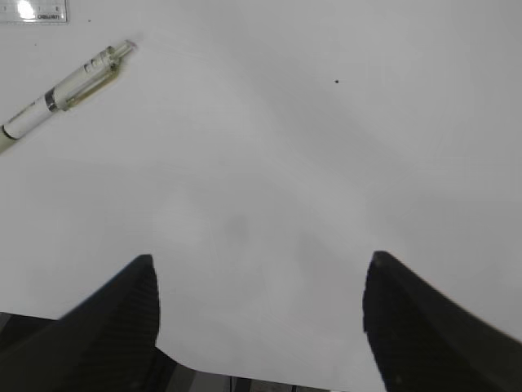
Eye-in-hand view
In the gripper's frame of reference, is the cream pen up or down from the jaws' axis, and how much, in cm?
I'd say 2.3cm up.
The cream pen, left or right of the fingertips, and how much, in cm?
11.5cm to the left, roughly.
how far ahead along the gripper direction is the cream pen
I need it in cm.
14.7cm along the approach axis.
